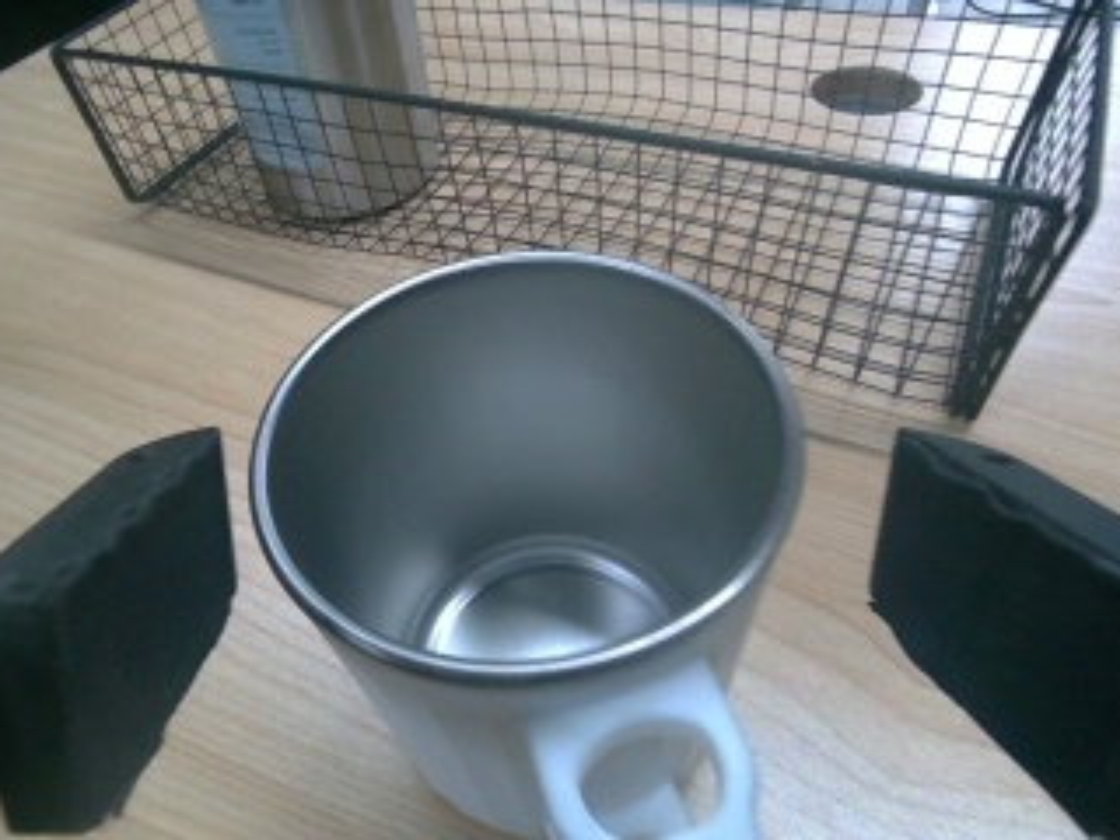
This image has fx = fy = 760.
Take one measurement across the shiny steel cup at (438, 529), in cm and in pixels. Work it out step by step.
Actual size ≈ 7.5 cm
Opposite edges: (253, 506), (764, 572)
Size in the image = √((764 − 253)² + (572 − 506)²) = 515 px
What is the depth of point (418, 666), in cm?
9.5
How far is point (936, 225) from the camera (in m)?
0.296
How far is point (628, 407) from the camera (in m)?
0.162
